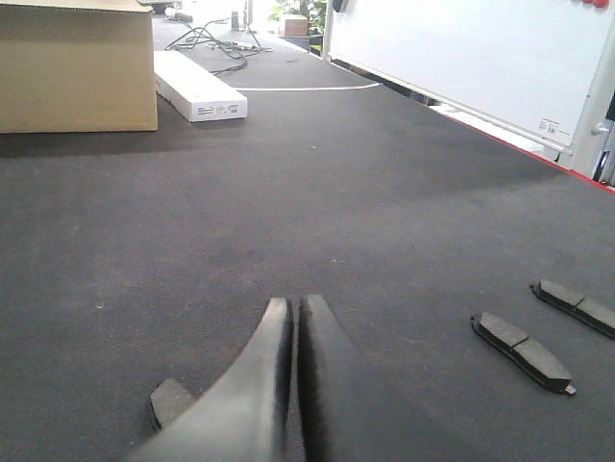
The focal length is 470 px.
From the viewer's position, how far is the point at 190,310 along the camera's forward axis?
49.6 cm

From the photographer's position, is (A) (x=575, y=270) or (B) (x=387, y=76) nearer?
(A) (x=575, y=270)

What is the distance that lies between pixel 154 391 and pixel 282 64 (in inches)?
59.39

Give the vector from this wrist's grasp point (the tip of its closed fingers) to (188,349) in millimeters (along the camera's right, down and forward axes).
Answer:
(-98, 100, 325)

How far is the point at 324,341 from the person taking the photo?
3.67 inches

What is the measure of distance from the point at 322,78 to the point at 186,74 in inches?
20.38

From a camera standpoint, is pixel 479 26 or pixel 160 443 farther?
pixel 479 26

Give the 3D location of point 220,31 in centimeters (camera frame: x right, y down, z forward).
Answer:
(-36.7, -90.4, 239.4)

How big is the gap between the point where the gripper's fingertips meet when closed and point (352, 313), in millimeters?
404

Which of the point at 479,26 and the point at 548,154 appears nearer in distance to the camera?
the point at 548,154

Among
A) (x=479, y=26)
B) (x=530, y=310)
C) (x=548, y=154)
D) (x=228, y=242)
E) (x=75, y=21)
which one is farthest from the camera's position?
(x=479, y=26)

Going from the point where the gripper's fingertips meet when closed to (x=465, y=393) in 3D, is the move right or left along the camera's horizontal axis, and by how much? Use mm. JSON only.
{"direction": "right", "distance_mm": 154}

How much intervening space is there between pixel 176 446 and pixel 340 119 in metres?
1.148

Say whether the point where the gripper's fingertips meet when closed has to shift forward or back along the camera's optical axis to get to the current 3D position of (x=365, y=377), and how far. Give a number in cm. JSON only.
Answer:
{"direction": "back", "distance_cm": 3.9}

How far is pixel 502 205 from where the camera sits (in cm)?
79.4

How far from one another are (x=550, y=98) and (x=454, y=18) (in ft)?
1.259

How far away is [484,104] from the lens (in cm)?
120.3

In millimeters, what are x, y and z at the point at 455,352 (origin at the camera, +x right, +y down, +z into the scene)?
(160, 140, 473)

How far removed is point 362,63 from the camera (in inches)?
67.31

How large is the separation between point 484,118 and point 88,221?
0.970 metres

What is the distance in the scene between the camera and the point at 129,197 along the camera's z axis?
0.708 m

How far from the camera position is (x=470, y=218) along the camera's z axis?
73.9 centimetres

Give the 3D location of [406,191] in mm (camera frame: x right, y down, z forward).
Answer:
(194, -35, 813)

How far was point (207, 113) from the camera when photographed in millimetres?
1057

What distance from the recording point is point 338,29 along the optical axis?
6.073 feet

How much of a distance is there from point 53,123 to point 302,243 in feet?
1.896

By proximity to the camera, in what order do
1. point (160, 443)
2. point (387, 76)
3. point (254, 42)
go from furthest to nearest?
point (254, 42)
point (387, 76)
point (160, 443)
